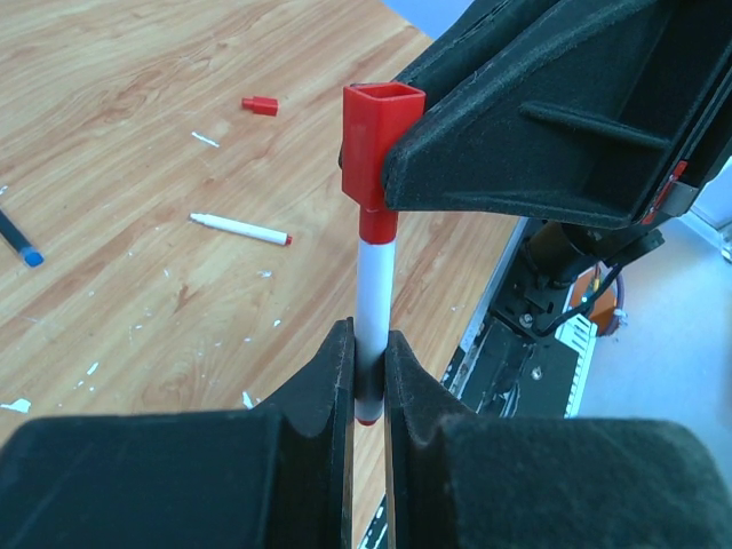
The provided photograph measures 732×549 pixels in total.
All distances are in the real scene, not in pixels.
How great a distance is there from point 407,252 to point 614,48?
32.9cm

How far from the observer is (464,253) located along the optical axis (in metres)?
0.455

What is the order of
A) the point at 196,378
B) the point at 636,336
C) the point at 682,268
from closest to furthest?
the point at 196,378 < the point at 636,336 < the point at 682,268

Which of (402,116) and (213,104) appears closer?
(402,116)

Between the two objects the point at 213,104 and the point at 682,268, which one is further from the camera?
the point at 682,268

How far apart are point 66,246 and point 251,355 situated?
6.01 inches

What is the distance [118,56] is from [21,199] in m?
0.176

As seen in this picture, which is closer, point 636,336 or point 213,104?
point 213,104

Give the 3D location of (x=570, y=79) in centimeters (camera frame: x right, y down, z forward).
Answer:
(4.3, -4.4, 9.7)

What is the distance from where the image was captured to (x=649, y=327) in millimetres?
507

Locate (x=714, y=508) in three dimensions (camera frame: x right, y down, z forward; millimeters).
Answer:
(23, 15, 30)

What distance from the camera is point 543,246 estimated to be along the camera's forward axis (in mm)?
441

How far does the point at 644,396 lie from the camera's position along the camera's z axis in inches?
17.76

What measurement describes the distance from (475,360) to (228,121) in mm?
320

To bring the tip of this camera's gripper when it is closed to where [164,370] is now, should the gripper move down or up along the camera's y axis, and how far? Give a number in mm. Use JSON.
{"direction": "down", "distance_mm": 44}

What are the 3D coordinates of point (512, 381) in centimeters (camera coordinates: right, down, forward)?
(12.5, 9.2, 39.9)

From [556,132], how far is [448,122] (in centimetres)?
3.5

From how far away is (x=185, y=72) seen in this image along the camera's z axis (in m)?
0.432

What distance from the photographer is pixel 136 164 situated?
1.205 ft

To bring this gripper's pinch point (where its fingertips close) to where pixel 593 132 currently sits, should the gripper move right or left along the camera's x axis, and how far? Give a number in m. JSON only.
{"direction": "right", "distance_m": 0.053}

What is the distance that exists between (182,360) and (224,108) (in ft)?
0.829

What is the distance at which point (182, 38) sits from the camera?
17.78 inches

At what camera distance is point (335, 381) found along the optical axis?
0.314 feet

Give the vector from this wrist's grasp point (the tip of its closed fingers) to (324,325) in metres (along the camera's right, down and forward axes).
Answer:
(-0.039, 0.019, 0.212)

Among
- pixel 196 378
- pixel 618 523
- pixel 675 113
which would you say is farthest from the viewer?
pixel 196 378

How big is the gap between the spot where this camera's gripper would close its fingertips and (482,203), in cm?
6.6

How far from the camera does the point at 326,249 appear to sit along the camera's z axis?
1.300 ft
